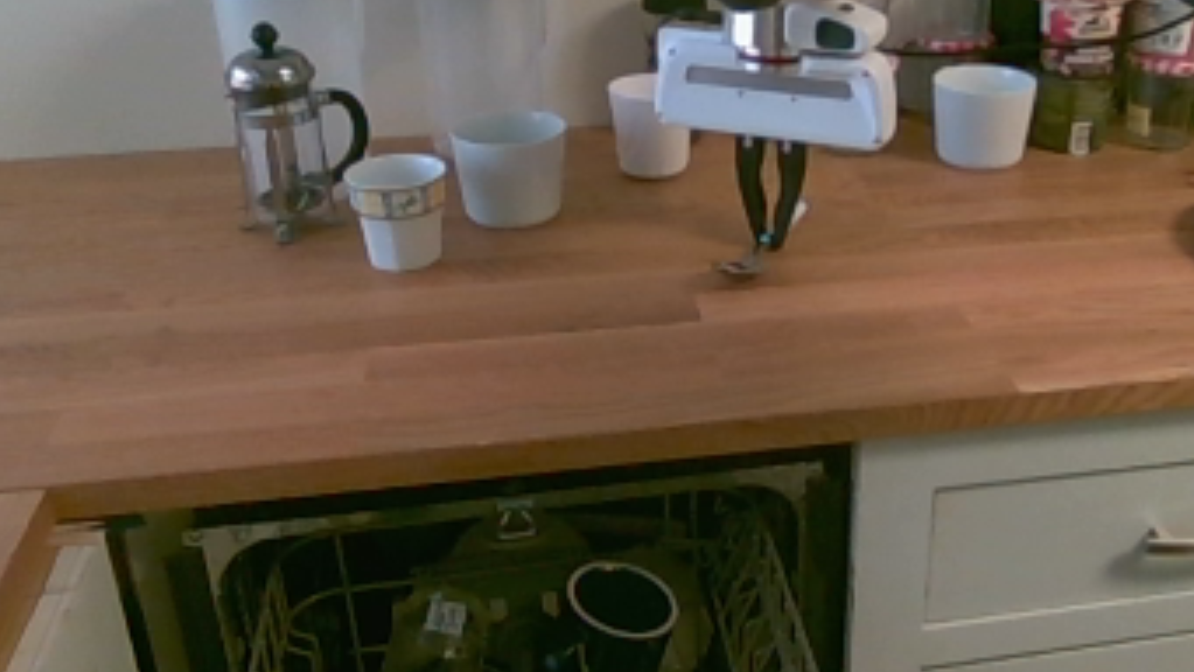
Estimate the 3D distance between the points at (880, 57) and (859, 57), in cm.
2.7
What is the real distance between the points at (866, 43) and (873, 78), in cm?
2.9
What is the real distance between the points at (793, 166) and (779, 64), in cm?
8.9
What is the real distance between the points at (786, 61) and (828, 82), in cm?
3.7
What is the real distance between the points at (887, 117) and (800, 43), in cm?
9.1
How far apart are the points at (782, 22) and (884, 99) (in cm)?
9.9
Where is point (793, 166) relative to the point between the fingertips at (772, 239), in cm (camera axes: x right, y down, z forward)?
1.6, -5.9, -4.4
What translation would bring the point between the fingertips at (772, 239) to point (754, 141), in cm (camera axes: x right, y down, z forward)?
-1.6, -7.9, -3.9
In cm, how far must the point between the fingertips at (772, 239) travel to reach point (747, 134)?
9.6
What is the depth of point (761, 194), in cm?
117.2
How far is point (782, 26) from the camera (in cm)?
108.0
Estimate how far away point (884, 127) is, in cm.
110.3
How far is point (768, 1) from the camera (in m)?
0.961
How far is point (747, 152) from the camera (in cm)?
116.2
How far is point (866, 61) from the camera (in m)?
1.084
